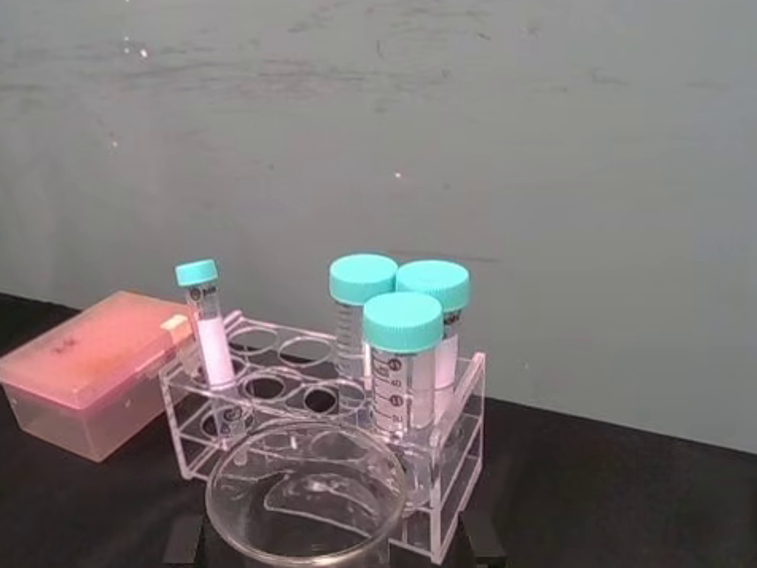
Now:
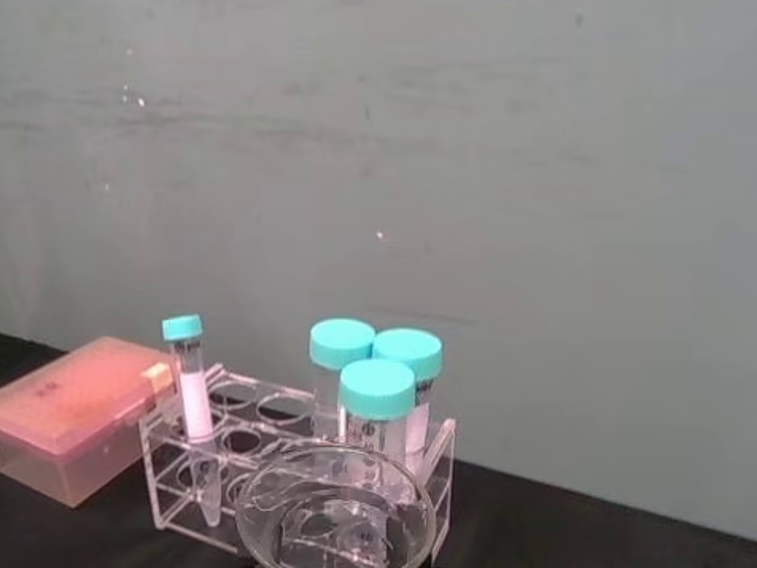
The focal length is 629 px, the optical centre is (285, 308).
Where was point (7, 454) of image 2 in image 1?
[30, 412]
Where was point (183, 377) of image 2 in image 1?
[201, 324]
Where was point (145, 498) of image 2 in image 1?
[170, 449]
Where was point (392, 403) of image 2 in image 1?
[419, 335]
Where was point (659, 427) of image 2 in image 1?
[695, 359]
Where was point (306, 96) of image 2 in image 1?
[313, 33]
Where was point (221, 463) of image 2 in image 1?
[246, 411]
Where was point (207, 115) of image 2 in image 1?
[212, 61]
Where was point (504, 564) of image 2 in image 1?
[539, 504]
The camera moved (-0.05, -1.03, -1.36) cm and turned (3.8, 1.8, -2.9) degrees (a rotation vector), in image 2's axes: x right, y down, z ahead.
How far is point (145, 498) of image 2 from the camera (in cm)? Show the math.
Match in image 1: (170, 449)
Lens distortion: small
With the camera's turn undone = (170, 449) rotated by (-3.8, -1.8, 2.9) degrees = (139, 488)
Parallax in y = 488 - 498 = -10 px
Pixels from centre = 488 - 308 = 180 px
Depth = (focal length * move down - pixels from centre * move ahead) / parallax = (629 * (-1.03) - 180 * (-1.36)) / (-10) = (-647.87 - (-244.8)) / (-10) = -403.07 / (-10) = 40.3 cm
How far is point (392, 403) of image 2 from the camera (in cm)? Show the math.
Match in image 1: (419, 335)
Lens distortion: small
With the camera's turn undone = (419, 335) rotated by (-3.8, -1.8, 2.9) degrees = (397, 383)
Parallax in y = 383 - 403 = -20 px
Pixels from centre = 383 - 308 = 75 px
Depth = (focal length * move down - pixels from centre * move ahead) / parallax = (629 * (-1.03) - 75 * (-1.36)) / (-20) = (-647.87 - (-102)) / (-20) = -545.87 / (-20) = 27.3 cm
